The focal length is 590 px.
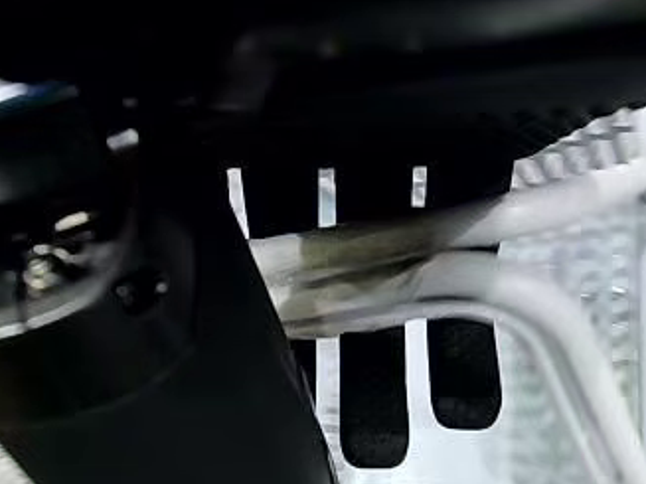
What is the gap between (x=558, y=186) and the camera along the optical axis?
0.448 feet

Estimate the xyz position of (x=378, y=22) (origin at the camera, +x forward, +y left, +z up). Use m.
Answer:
(0.054, -0.005, 0.018)

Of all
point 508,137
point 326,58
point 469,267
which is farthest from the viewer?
point 469,267

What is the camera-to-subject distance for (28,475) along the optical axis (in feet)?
0.197

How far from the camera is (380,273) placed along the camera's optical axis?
0.107 m

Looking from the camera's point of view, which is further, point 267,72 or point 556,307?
point 556,307

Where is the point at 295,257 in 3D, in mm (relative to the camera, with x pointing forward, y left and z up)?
(105, 5, -3)

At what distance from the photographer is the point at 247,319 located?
66mm

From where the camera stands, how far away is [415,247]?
0.351ft

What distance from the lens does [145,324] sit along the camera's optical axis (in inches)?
2.20

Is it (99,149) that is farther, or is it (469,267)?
(469,267)

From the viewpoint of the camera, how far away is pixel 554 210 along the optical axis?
13.0cm

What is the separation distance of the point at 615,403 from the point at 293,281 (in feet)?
0.312

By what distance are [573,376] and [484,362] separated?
0.021m

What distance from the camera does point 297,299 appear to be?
105 mm

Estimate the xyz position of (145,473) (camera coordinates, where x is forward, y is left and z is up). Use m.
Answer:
(0.061, 0.019, -0.025)

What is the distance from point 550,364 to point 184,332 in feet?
0.332

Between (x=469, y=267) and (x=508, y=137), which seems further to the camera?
(x=469, y=267)

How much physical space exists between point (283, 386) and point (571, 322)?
0.077m

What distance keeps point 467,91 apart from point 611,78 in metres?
0.014

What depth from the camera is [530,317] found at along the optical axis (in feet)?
0.396

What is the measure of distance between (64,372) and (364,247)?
2.43 inches

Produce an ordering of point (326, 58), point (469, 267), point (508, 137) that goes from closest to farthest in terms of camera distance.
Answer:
point (326, 58)
point (508, 137)
point (469, 267)
